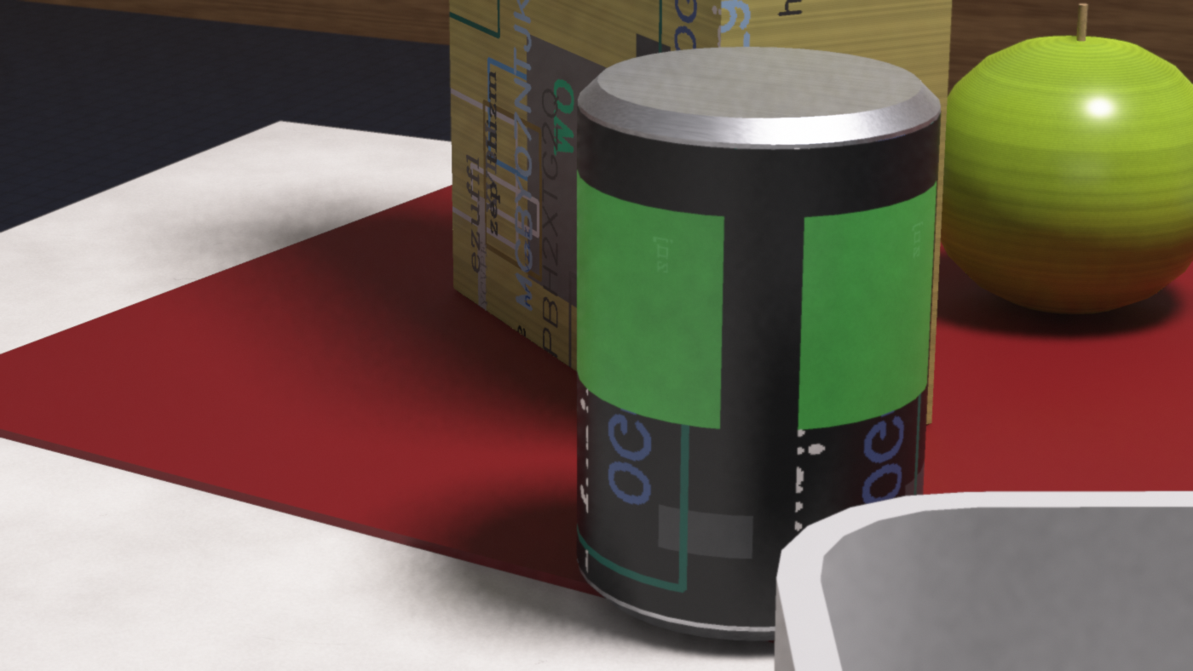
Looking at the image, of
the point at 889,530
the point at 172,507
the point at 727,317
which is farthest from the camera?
the point at 172,507

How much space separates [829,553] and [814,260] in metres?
0.077

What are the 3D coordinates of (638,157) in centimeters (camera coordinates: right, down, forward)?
(0.8, -3.5, 49.6)

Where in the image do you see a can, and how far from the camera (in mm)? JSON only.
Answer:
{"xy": [746, 318], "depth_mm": 497}

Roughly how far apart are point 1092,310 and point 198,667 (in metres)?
0.307

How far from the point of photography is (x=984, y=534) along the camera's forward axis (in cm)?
45.7

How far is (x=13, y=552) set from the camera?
57.1 cm

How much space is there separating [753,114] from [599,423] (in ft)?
0.246

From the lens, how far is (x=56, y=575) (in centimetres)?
55.9

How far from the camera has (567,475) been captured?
2.000ft

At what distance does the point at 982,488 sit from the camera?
0.603 metres

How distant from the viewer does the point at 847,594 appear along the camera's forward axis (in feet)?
1.469

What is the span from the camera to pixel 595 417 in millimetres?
525

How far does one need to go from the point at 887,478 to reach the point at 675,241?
0.069 metres

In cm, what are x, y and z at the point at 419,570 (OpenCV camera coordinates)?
(-3.9, 5.2, 56.2)

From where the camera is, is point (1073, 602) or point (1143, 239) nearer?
point (1073, 602)

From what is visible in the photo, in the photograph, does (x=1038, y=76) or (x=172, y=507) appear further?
(x=1038, y=76)

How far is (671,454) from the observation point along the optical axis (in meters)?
0.510
